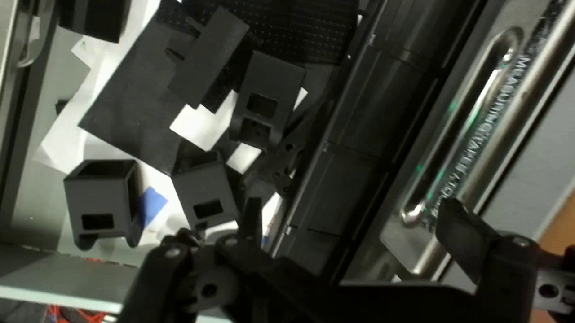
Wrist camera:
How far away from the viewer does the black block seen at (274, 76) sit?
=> The depth is 27 cm.
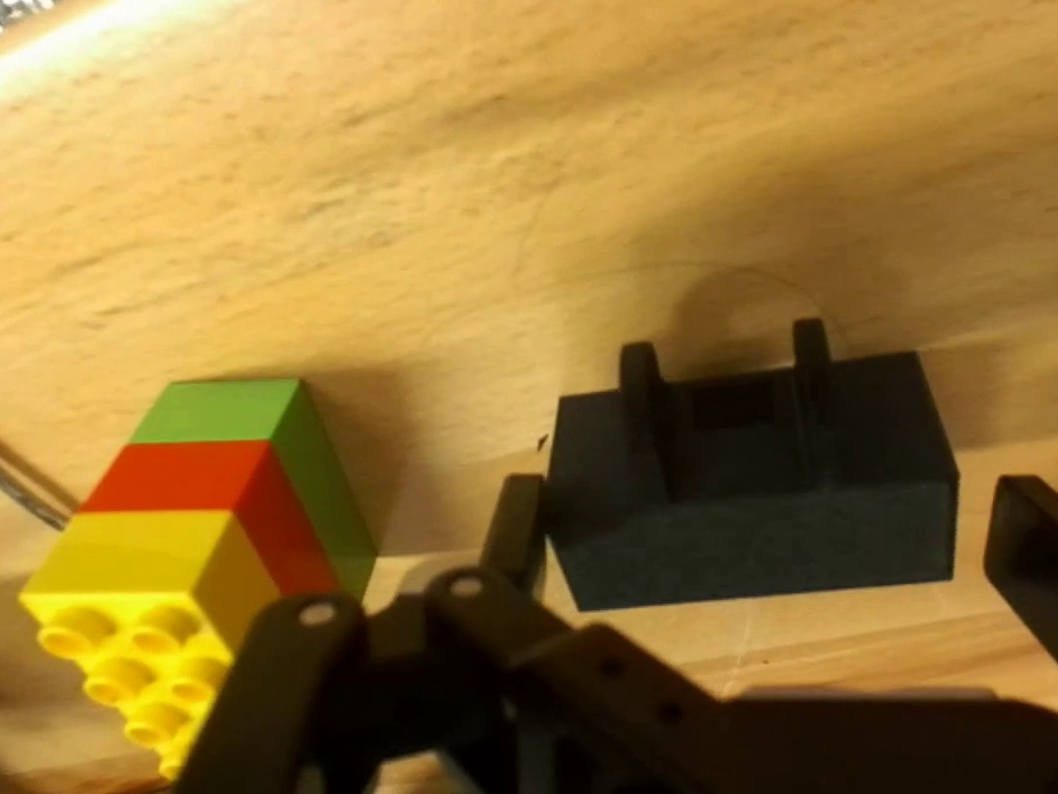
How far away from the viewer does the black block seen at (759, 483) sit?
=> The depth is 14 cm.
